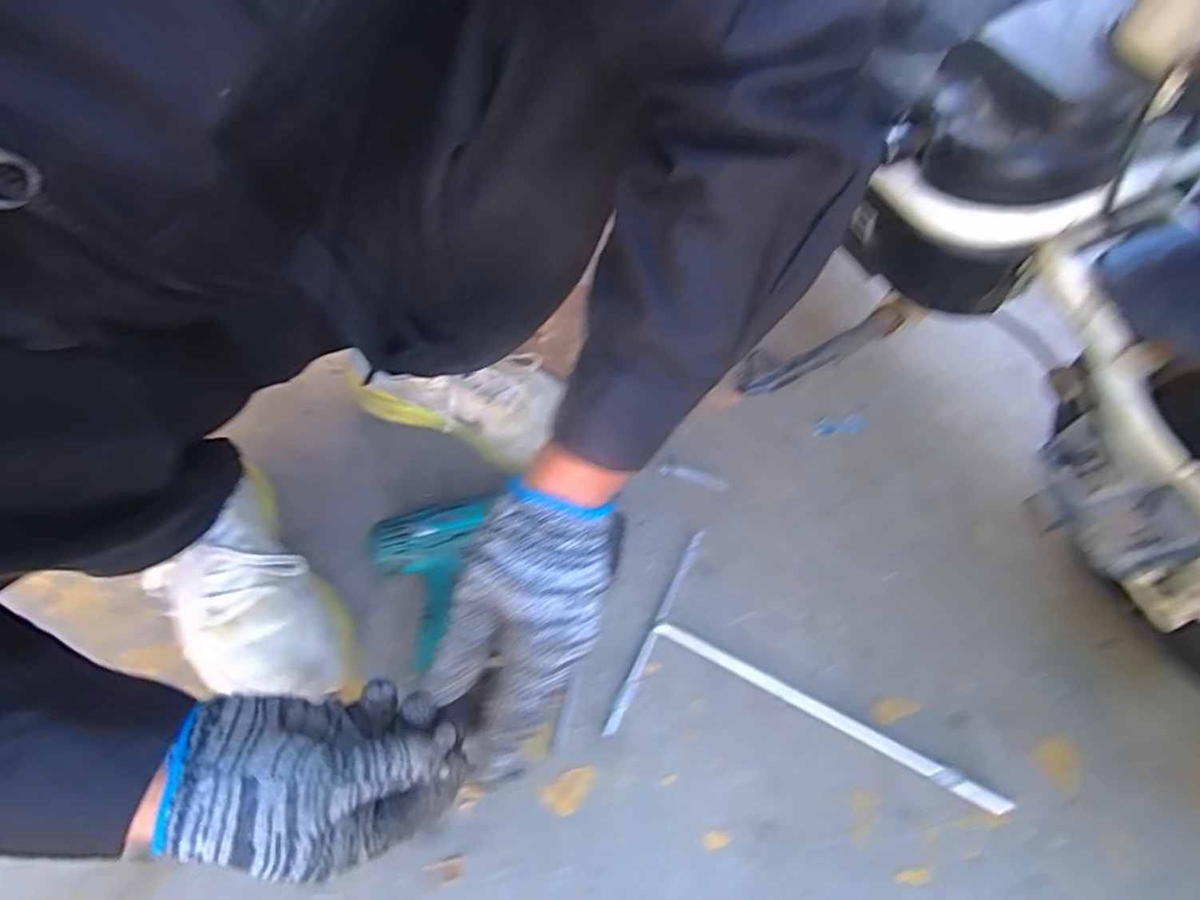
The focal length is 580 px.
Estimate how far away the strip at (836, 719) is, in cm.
47.6
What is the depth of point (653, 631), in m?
0.51
